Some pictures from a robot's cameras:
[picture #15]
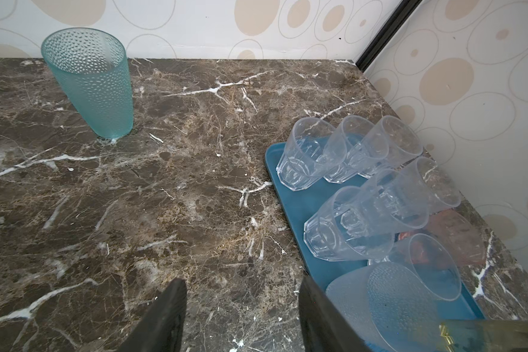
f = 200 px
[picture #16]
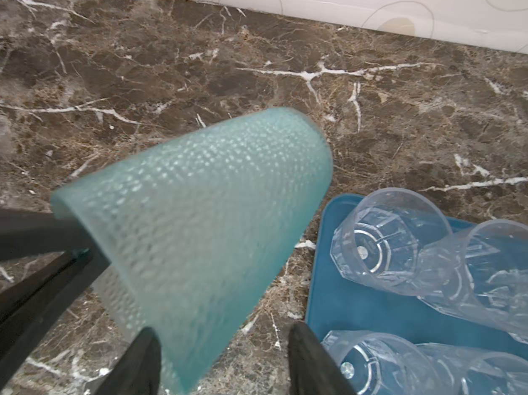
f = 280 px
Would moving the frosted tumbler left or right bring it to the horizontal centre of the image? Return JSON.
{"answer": "left"}
